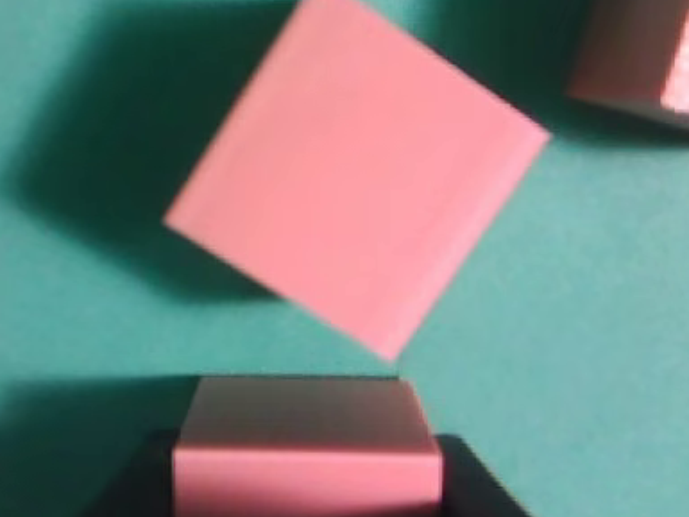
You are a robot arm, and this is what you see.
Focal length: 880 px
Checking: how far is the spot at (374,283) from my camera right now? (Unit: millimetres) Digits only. 96
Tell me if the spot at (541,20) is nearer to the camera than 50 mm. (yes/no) No
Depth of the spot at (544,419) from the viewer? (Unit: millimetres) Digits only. 134
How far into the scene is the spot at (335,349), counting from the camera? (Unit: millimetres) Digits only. 128
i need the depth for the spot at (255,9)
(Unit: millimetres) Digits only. 118
